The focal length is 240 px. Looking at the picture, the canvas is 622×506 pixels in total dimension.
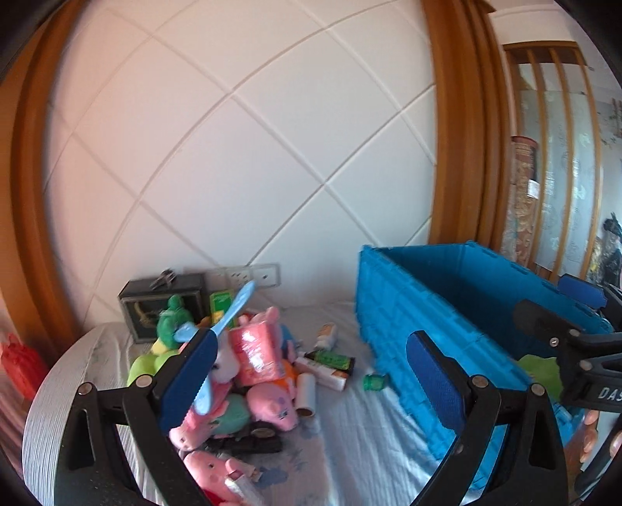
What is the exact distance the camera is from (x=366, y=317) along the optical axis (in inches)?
21.22

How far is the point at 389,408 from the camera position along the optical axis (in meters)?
0.44

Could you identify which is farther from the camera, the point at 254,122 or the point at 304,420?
the point at 254,122

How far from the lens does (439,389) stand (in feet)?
0.24

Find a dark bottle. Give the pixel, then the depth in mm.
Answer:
[331, 357], 548 mm

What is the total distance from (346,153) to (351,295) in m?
0.51

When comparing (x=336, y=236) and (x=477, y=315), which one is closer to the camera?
(x=477, y=315)

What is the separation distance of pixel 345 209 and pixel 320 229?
0.350ft

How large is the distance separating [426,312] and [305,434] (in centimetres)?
33.0

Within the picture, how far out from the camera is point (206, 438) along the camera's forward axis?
1.028 ft

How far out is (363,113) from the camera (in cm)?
66.1

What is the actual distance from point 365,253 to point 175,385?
501mm

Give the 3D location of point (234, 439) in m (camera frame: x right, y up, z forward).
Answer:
(-0.141, -0.329, 0.341)

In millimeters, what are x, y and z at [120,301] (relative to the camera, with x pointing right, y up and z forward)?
(-539, -107, 516)

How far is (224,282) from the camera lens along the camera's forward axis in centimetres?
73.0

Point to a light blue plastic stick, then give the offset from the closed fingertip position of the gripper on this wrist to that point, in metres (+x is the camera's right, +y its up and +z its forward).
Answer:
[233,307], offset (-0.137, -0.043, 0.276)

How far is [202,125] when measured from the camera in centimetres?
54.7

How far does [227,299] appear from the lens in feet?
1.74

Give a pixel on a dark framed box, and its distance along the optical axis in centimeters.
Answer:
(159, 304), 55.6 centimeters

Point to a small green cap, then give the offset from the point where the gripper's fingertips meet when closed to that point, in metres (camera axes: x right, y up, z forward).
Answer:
(375, 382), offset (0.150, -0.236, 0.354)

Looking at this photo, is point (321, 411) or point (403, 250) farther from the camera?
point (403, 250)

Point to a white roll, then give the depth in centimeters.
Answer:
(306, 393), 45.3 centimeters

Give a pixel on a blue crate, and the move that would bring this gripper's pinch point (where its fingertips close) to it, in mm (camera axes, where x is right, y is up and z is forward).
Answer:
(446, 311), offset (192, -32, 159)
